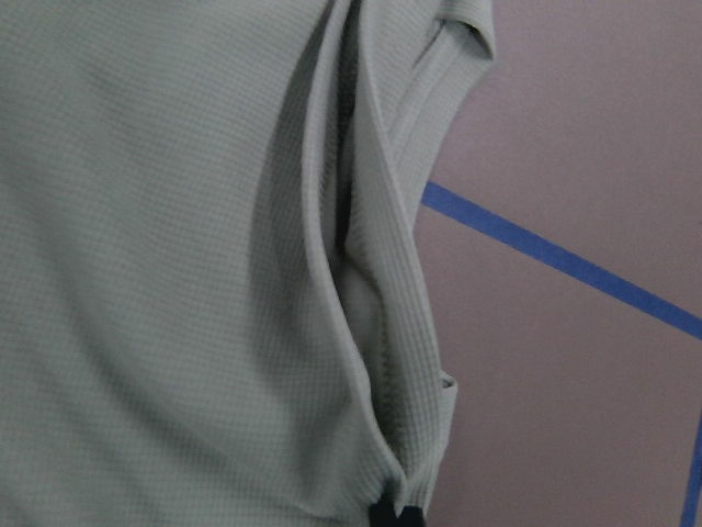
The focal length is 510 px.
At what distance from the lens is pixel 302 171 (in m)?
0.169

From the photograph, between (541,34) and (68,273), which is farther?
(541,34)

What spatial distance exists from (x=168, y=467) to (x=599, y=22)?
0.862ft

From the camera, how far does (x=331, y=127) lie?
6.91 inches

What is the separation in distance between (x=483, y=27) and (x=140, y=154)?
0.466 feet

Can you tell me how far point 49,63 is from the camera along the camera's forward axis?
0.144m

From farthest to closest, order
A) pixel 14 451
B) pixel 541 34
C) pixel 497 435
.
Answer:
pixel 541 34 → pixel 497 435 → pixel 14 451

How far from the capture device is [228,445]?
0.152 m

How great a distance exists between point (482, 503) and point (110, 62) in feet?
0.668

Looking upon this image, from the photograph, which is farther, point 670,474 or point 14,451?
point 670,474

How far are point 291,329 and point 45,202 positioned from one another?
0.079 meters

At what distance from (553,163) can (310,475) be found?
164 mm

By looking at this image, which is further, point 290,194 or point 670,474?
point 670,474

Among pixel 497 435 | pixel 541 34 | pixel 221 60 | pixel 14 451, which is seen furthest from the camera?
pixel 541 34

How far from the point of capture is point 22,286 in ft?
0.467

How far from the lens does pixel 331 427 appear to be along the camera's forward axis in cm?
15.5

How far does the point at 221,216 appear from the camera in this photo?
6.28 inches

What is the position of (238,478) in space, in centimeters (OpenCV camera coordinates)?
(-3.5, 6.6, 15.5)

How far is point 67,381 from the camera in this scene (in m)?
0.144

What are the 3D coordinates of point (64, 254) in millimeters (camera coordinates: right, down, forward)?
(-82, -2, 144)

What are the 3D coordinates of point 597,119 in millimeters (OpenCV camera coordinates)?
(114, -67, 237)

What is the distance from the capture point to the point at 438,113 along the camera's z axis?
200 mm

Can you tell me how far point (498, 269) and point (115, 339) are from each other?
0.474ft
